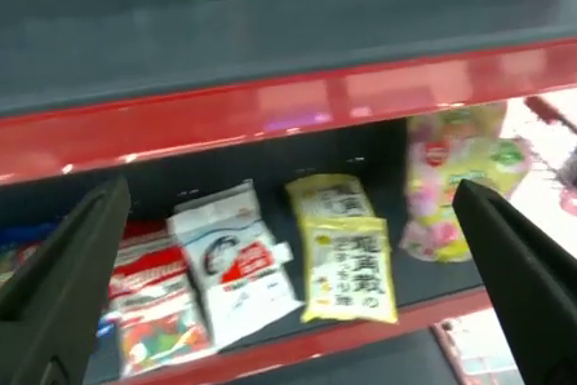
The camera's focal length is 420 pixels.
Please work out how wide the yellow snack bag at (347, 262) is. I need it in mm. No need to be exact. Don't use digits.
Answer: one hundred twenty-seven millimetres
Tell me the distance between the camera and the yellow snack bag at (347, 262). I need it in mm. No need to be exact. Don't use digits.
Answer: six hundred forty-seven millimetres
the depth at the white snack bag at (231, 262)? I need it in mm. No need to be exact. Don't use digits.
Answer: six hundred twenty-two millimetres
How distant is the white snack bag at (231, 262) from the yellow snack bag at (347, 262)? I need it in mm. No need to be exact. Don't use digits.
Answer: one hundred seventy-seven millimetres
